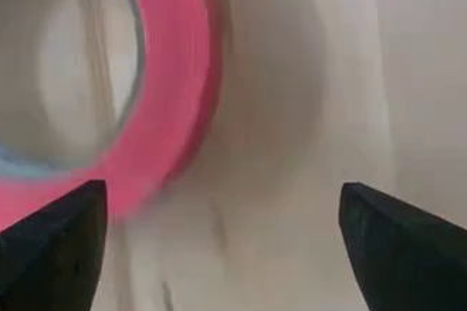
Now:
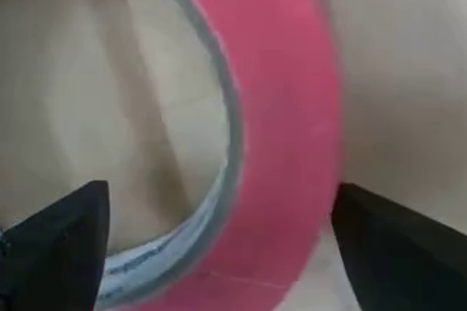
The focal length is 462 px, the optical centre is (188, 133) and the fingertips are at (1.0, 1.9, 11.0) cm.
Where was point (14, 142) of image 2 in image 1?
[13, 77]
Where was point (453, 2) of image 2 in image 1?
[314, 14]
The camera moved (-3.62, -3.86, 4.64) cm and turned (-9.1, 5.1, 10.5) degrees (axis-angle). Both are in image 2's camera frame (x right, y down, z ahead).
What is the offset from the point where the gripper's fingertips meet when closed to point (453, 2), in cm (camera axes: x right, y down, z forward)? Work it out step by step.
Same point in image 1: (314, 14)
Lens distortion: small
Without the rotation = (314, 14) rotated by (9.1, -5.1, -10.5) degrees = (246, -83)
Parallax in x = 246 - 453 = -207 px
Pixels from centre = 246 - 188 = 58 px
Depth = (focal length * move right - pixels from centre * move ahead) / parallax = (462 * (-3.62) - 58 * 4.64) / (-207) = (-1672.44 - 269.12) / (-207) = -1941.56 / (-207) = 9.4 cm
Right of the camera = (x - centre x) * depth / focal length = (453 - 188) * 9.4 / 462 = 5.4 cm
Down from the camera = (y - centre y) * depth / focal length = (2 - 133) * 9.4 / 462 = -2.7 cm
Offset = (right, down, depth) - fingertips = (5.4, -2.7, 9.4) - (1.0, 1.9, 11.0) = (4.4, -4.6, -1.6) cm
Between the fingers? no
